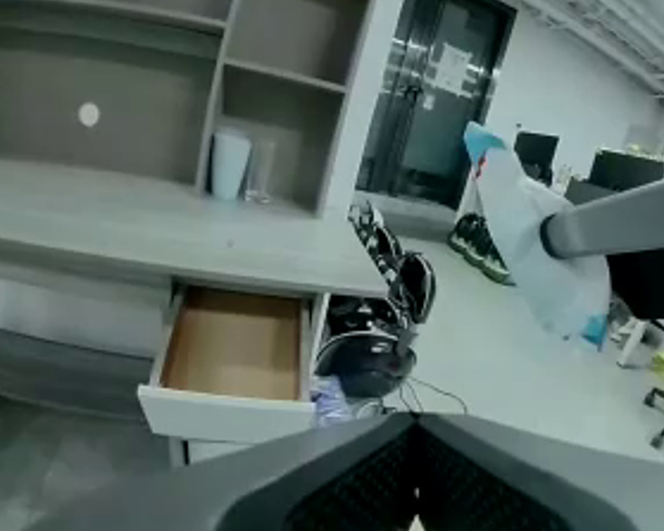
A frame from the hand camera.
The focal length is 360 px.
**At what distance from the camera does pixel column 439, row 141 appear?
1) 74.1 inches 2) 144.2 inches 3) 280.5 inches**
2

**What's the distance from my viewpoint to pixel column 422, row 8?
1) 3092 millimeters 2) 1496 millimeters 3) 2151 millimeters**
1

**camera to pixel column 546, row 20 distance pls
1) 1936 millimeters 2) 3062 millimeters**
2

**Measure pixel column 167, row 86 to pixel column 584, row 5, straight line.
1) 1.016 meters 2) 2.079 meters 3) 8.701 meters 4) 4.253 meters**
4

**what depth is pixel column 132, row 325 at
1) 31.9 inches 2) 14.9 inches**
1

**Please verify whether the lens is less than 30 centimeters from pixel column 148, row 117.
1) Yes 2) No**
2

